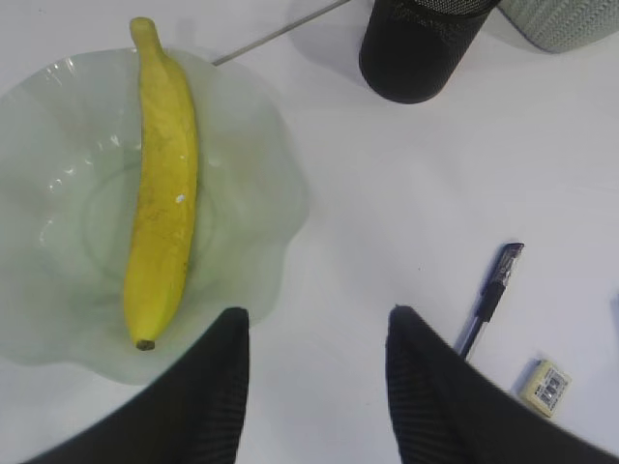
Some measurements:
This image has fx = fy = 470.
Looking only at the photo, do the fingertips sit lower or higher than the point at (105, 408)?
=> higher
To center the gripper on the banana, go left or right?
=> left
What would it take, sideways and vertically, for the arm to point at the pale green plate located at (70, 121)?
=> 16.7 cm to the left, 1.6 cm up
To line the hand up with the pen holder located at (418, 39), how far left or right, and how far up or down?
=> 7.0 cm to the right, 6.8 cm up
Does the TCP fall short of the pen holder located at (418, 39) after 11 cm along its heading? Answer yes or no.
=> yes
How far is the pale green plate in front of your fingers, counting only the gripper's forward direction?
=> 22.6 cm
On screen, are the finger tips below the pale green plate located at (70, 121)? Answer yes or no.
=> yes
